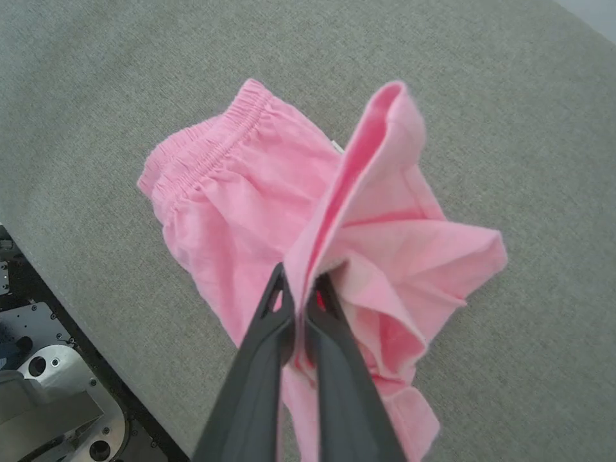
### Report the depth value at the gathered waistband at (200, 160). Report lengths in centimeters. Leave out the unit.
19

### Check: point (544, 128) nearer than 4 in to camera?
no

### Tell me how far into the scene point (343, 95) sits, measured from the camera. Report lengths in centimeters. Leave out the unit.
24

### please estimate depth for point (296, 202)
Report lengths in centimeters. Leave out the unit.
19

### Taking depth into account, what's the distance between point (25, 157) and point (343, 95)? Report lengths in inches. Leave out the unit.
11

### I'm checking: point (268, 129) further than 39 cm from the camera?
no

